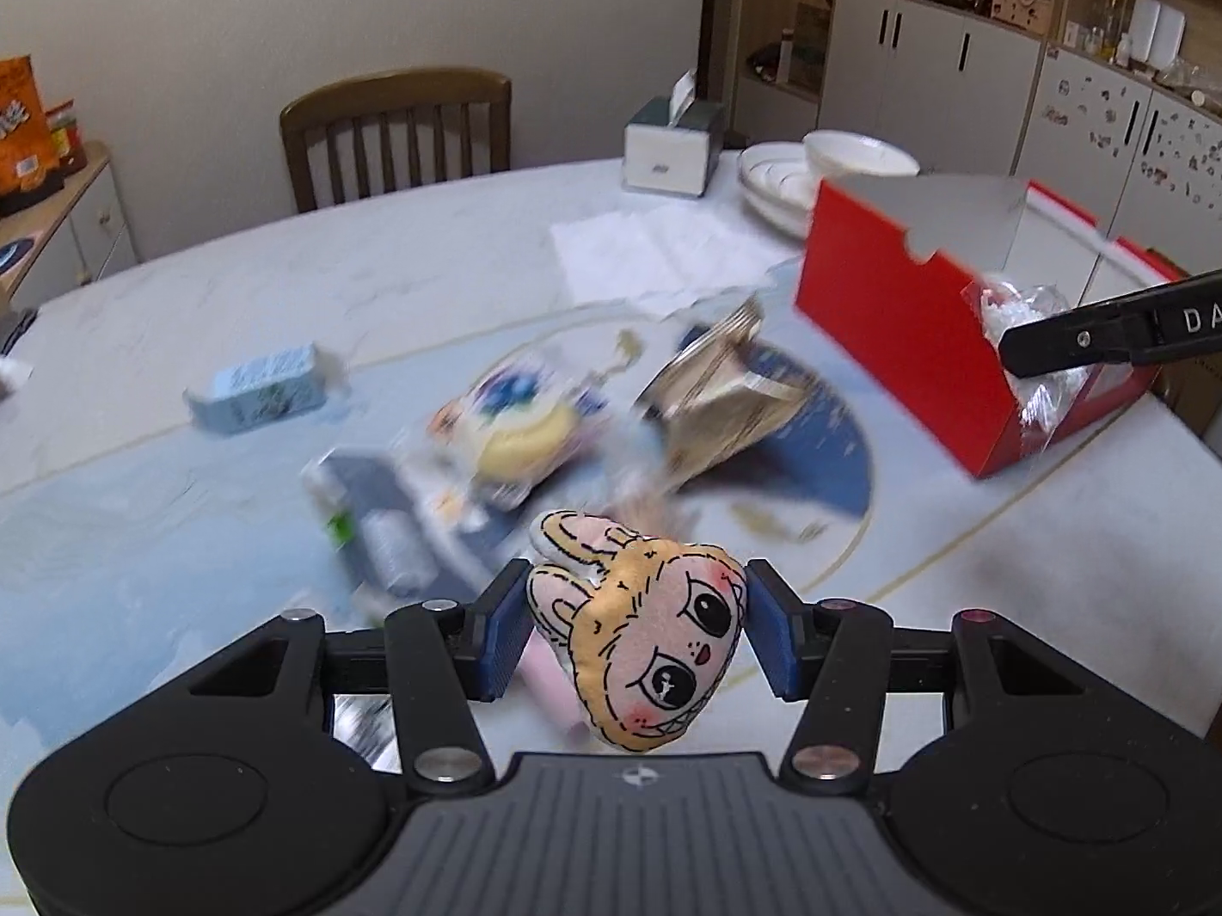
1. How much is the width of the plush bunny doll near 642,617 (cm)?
4.4 centimetres
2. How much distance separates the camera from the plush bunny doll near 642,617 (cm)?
12.9 centimetres
